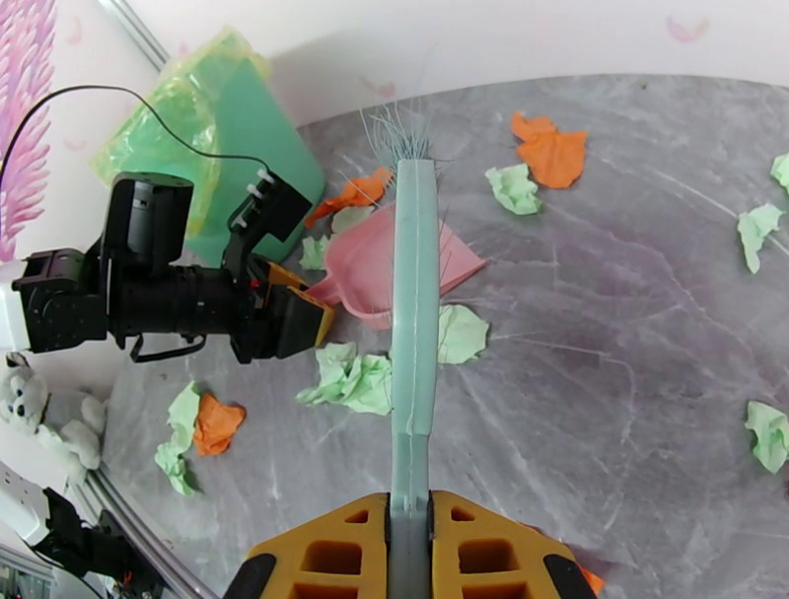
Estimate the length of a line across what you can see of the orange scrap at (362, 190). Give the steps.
Physical size: about 9.8 cm
Endpoints: (315, 209), (390, 180)
Size in pixels = sqrt((390 - 315)^2 + (209 - 180)^2) = 80 px
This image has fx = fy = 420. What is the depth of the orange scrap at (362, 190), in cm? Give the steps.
Depth = focal length * physical size / size in pixels = 420 * 9.8 / 80 = 51.5 cm
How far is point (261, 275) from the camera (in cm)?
34.2
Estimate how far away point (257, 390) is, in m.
0.412
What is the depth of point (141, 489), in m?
0.413
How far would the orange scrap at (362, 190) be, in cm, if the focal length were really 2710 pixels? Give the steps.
Depth = focal length * physical size / size in pixels = 2710 * 9.8 / 80 = 332.0 cm
